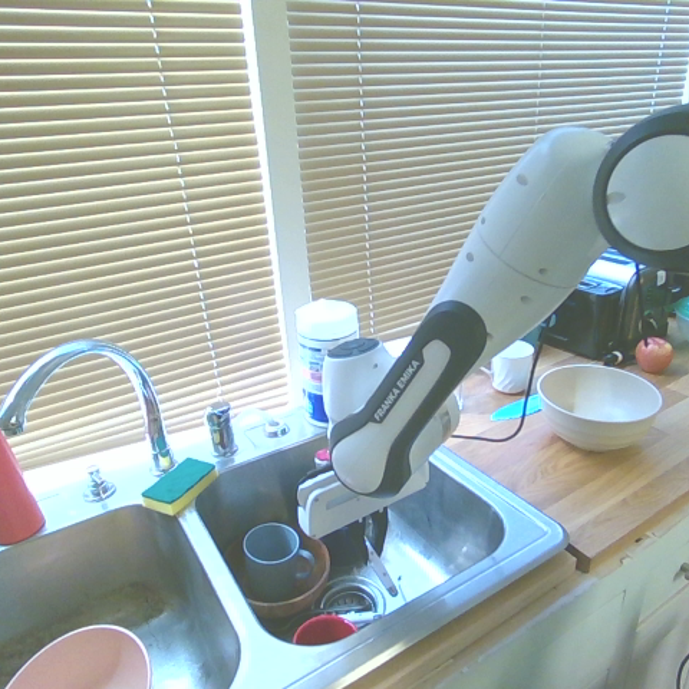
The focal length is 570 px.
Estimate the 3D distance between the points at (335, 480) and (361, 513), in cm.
7.1
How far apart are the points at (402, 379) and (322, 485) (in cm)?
26.9
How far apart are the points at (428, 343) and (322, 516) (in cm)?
34.3
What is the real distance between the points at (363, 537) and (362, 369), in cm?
28.1
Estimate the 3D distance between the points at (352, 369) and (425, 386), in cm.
16.6
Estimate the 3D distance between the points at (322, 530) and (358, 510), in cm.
5.8
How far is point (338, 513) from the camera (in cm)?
77.2
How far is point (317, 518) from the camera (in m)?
0.756
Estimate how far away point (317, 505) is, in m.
0.749
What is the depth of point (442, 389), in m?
0.535
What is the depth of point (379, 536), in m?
0.839
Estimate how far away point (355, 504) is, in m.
0.784
